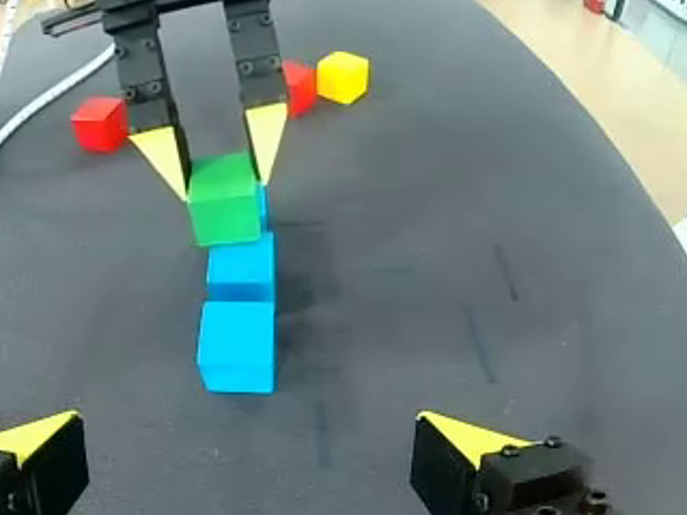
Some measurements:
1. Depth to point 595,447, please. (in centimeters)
About 18.7cm.
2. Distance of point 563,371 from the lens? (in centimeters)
The depth is 21.3cm.
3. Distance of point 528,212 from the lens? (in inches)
Somewhere near 11.3in.
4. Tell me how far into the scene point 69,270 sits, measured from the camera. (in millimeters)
Depth: 223mm.
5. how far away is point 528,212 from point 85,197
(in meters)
I'd say 0.293m.
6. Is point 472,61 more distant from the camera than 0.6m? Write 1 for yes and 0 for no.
0
